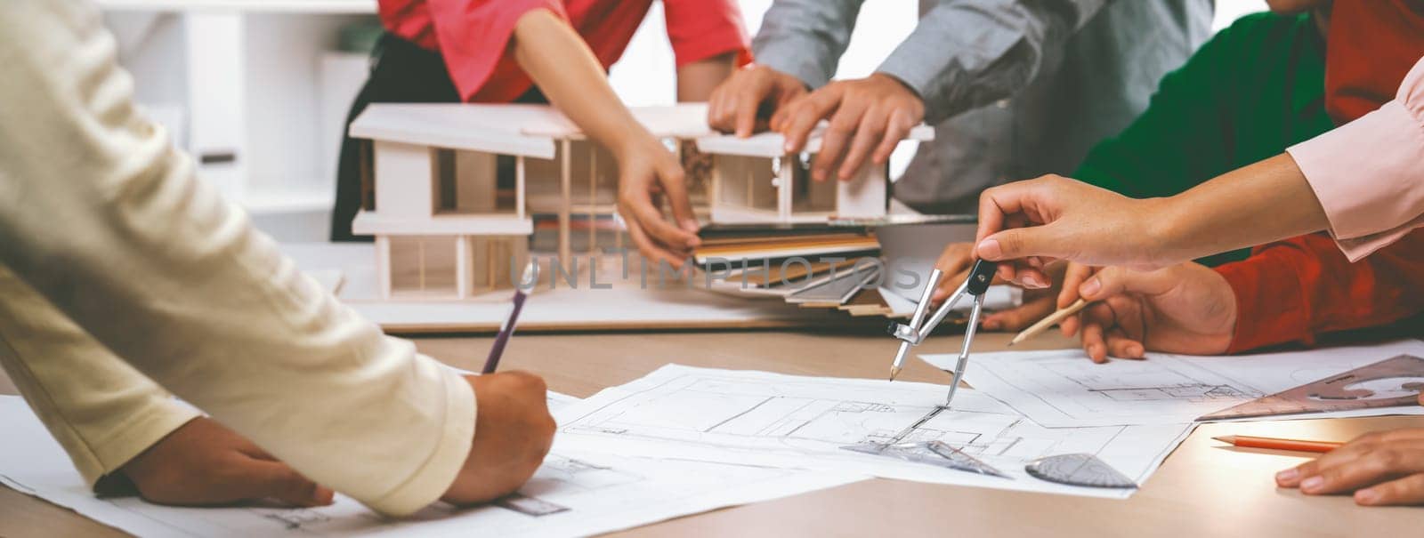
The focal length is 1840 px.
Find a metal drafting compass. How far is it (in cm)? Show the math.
Position in the image: (944, 309)
Endpoints: (894, 381), (987, 262)
Apparent size = √((987 − 894)² + (381 − 262)²) = 151 px
Real size ≈ 13.1 cm
Distance = focal length × real size / apparent size = 1840 × 13.1 / 151 = 159.6 cm
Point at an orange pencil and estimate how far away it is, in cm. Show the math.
Position in the image: (1279, 443)
Endpoints: (1212, 437), (1343, 443)
Apparent size = √((1343 − 1212)² + (443 − 437)²) = 131 px
Real size ≈ 10.3 cm
Distance = focal length × real size / apparent size = 1840 × 10.3 / 131 = 144.7 cm
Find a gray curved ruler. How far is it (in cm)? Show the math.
Position in the image: (1079, 471)
Endpoints: (1024, 466), (1136, 483)
Apparent size = √((1136 − 1024)² + (483 − 466)²) = 113 px
Real size ≈ 8.5 cm
Distance = focal length × real size / apparent size = 1840 × 8.5 / 113 = 138.4 cm
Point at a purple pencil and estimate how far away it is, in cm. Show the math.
Position in the image: (510, 320)
Endpoints: (488, 373), (533, 262)
Apparent size = √((533 − 488)² + (373 − 262)²) = 120 px
Real size ≈ 9.1 cm
Distance = focal length × real size / apparent size = 1840 × 9.1 / 120 = 139.5 cm
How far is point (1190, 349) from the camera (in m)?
1.815
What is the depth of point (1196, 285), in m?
1.795
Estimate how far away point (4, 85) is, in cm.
106.8
